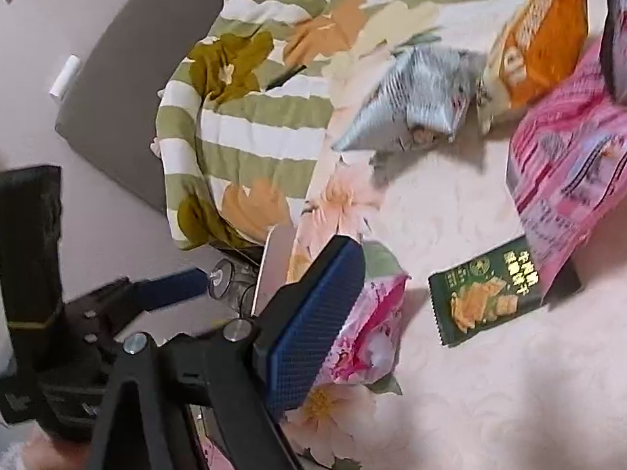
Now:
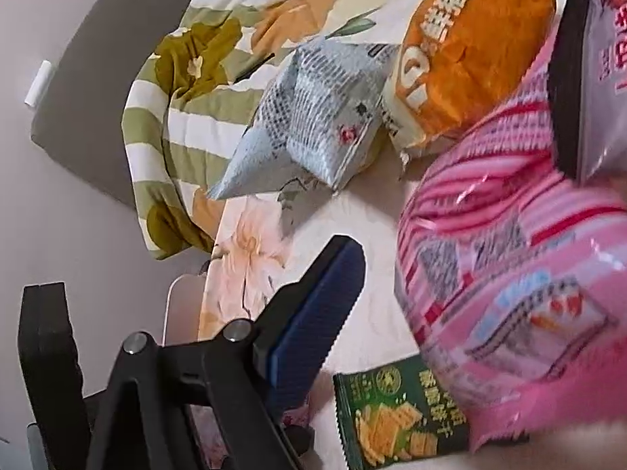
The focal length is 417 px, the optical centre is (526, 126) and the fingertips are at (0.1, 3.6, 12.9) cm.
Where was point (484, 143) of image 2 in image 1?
[568, 90]
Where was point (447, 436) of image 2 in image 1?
[524, 294]
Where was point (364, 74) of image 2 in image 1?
[460, 67]
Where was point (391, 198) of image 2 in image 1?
[471, 152]
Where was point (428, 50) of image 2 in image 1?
[522, 50]
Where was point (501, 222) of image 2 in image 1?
[579, 124]
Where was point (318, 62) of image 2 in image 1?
[431, 57]
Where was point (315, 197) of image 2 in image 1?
[405, 158]
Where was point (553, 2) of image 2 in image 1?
[586, 28]
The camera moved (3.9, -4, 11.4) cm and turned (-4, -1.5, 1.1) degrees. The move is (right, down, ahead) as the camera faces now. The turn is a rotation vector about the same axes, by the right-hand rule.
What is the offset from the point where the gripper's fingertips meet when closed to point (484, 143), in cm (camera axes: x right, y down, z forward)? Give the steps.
Match in image 1: (568, 90)
Lens distortion: small
Corrected for the turn = (568, 90) rotated by (4, 1.5, -1.1) degrees = (578, 59)
Parallax in x = 578 − 484 = 94 px
Pixels from centre = 578 − 526 = 52 px
Depth = (focal length × move right − pixels from centre × move ahead) ÷ parallax = (417 × 3.9 − 52 × 11.4) ÷ 94 = (1626.3 − 592.8) ÷ 94 = 1033.5 ÷ 94 = 11.0 cm
Right of the camera = (x − centre x) × depth ÷ focal length = (484 − 526) × 11.0 ÷ 417 = -1.1 cm
Down from the camera = (y − centre y) × depth ÷ focal length = (143 − 126) × 11.0 ÷ 417 = 0.4 cm
From the fingertips = (right, down, depth) − fingertips = (-1.1, 0.4, 11.0) − (0.1, 3.6, 12.9) = (-1.2, -3.2, -1.9) cm
Between the fingers? no
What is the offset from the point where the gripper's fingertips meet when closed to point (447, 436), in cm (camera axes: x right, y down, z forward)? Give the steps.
Match in image 1: (524, 294)
Lens distortion: too large to triangulate
Depth ≈ 13.2 cm
Right of the camera ≈ -3.2 cm
Down from the camera ≈ 12.6 cm
From the fingertips = (right, down, depth) − fingertips = (-3.2, 12.6, 13.2) − (0.1, 3.6, 12.9) = (-3.3, 9.0, 0.3) cm
Between the fingers? no
